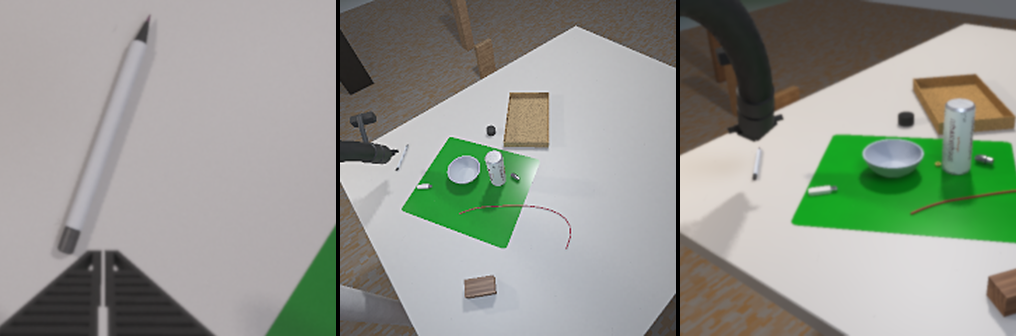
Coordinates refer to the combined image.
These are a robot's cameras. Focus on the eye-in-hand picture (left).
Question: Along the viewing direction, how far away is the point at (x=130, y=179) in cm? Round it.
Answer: 22

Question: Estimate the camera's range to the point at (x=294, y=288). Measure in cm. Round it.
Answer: 24

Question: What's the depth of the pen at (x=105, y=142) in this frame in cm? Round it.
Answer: 22

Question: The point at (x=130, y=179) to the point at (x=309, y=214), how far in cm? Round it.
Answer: 9

